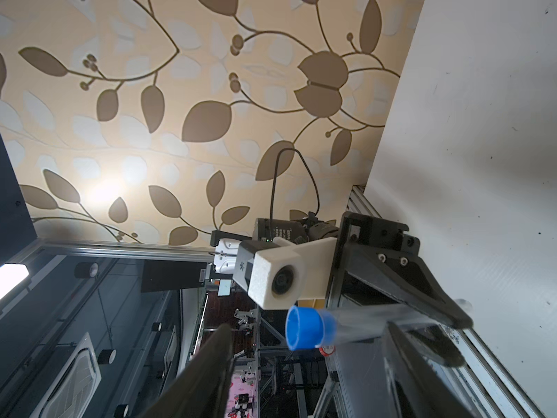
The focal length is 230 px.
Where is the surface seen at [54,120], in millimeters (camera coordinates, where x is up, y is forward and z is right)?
(205, 636, -550)

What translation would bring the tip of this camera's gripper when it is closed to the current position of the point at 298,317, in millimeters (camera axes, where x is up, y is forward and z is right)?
(0, 19, 0)

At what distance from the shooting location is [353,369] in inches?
25.79

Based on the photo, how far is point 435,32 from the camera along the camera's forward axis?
16.71 inches

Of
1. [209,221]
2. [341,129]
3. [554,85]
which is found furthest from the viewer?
[209,221]

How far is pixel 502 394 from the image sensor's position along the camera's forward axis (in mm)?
276

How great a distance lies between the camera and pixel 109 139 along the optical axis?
66.2cm

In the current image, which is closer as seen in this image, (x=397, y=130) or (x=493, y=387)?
(x=493, y=387)

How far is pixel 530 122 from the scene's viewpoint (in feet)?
0.851

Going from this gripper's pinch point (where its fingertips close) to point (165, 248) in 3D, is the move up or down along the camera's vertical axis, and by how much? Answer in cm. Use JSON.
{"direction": "down", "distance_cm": 7.8}

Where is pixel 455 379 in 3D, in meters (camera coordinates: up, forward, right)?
(-0.246, 0.341, 0.274)

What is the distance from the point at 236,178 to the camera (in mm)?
737

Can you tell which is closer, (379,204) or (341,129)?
(379,204)

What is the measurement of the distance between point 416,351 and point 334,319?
1.75 inches

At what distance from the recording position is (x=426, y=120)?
1.426 ft

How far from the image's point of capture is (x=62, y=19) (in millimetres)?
534

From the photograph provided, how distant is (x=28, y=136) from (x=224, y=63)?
0.526 metres

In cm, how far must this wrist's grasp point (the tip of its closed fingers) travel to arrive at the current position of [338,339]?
2.8

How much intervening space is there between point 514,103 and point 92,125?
2.841 ft

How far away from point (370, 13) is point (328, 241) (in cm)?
59.8

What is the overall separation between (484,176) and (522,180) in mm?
49

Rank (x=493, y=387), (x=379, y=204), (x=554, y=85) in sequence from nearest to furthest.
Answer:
(x=554, y=85) → (x=493, y=387) → (x=379, y=204)

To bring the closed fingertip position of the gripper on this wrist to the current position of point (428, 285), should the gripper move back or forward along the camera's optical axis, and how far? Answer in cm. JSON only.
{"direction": "forward", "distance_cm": 6.2}

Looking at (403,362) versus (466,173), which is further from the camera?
(466,173)

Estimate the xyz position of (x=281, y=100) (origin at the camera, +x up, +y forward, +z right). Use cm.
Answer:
(27.2, 62.7, 1.2)

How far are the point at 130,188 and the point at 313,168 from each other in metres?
0.554

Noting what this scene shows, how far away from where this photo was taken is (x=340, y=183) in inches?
30.00
